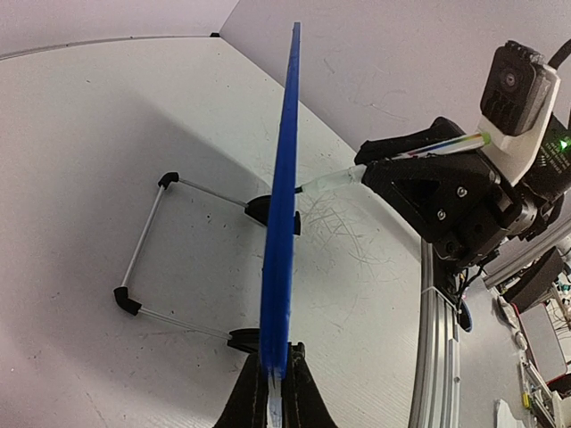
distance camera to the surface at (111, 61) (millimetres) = 389
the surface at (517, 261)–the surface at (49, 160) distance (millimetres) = 1031
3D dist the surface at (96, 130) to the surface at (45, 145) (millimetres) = 67
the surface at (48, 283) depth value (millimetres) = 182
